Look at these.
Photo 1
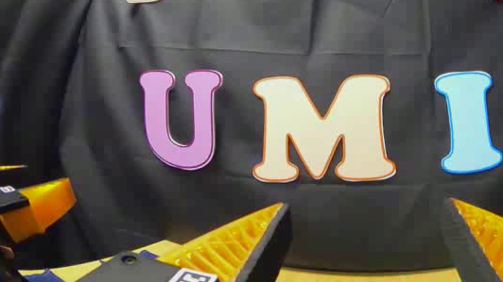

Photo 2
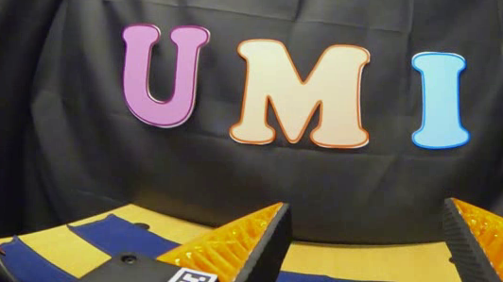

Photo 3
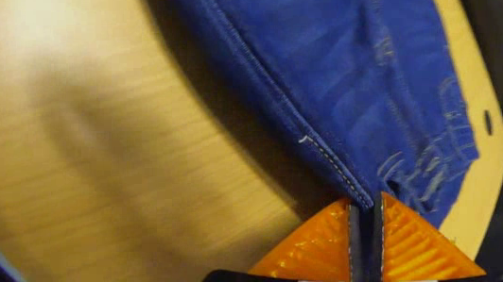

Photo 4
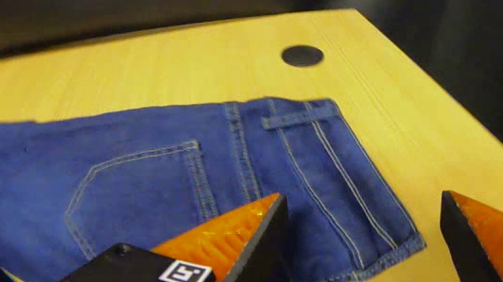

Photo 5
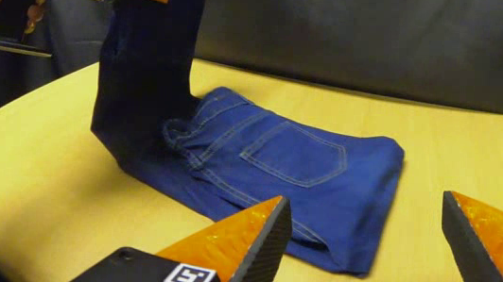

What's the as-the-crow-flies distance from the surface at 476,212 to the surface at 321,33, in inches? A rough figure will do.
about 23 inches
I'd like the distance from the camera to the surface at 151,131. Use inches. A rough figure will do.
about 18 inches
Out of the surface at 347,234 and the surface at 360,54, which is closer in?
the surface at 347,234
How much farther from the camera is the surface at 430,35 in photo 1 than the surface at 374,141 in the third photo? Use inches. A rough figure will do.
18 inches
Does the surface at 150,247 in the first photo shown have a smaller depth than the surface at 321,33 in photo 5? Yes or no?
no
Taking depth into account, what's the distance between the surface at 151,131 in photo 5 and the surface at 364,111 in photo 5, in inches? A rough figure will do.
about 16 inches
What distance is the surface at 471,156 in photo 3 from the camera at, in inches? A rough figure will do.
about 13 inches
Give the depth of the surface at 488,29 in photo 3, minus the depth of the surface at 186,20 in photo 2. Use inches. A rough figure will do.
-16 inches
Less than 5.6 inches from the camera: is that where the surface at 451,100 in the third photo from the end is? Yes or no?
no
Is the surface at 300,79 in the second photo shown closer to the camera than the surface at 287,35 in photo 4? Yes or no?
no
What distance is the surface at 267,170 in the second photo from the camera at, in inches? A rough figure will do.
about 33 inches
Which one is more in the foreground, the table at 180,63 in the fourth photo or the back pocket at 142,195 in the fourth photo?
the back pocket
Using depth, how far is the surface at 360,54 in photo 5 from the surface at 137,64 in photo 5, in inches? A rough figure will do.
about 18 inches
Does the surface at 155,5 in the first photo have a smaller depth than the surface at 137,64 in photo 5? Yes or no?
no
